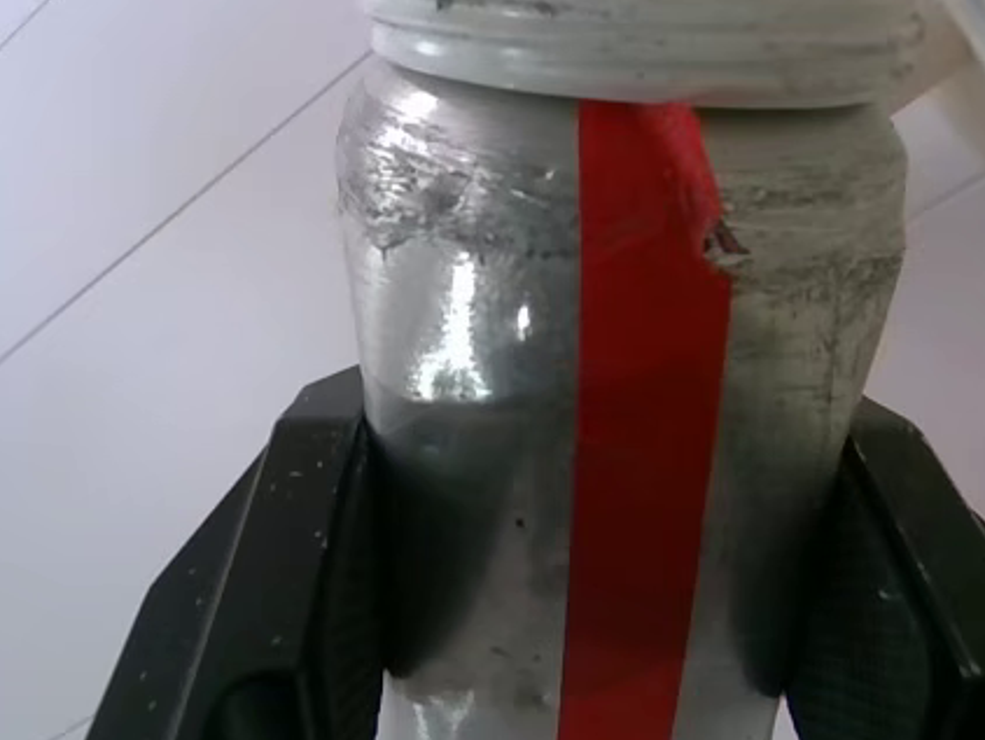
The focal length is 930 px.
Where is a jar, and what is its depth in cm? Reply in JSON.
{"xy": [608, 463], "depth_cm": 6.6}
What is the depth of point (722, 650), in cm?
7.6
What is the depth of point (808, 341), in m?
0.065
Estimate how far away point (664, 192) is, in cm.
6.0
